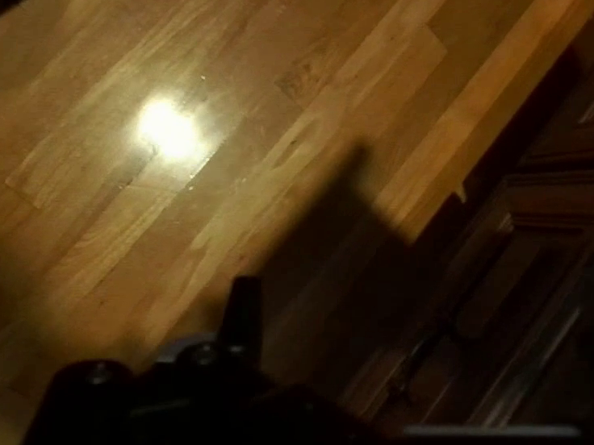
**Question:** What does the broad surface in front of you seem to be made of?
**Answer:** It seems to be made of strips of wood joined together.

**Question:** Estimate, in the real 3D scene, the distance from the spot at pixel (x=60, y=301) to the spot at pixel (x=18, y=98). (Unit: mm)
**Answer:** about 233 mm

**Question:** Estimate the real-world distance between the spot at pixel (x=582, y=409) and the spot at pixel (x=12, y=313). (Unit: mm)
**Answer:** about 585 mm

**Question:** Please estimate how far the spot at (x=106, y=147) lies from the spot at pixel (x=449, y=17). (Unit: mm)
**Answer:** about 501 mm

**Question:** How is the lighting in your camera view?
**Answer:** Dim, with one bright glare spot.

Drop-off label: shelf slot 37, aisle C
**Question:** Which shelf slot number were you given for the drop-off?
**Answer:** The drop-off is shelf slot 37.

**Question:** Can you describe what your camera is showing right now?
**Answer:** I see a shiny wooden surface with a bright reflection and a dark shadow on it, dark panelled wood at the right, and dark gripper parts along the bottom.

